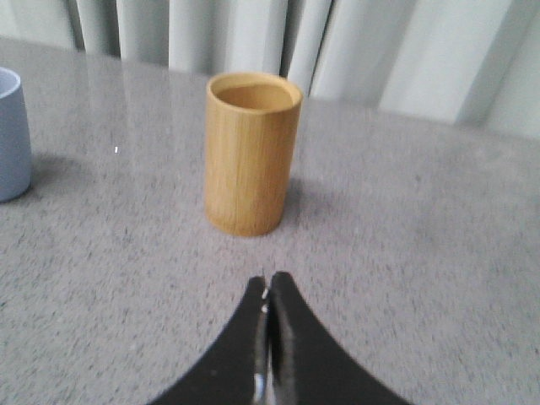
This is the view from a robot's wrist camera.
Query: Does a 17 centimeters opening suffice to grasp the tan bamboo cup at (259, 180) across its width? Answer yes or no.
Result: yes
Query: How long is it, the tan bamboo cup at (259, 180), in centimeters? Number only.
Result: 14.9
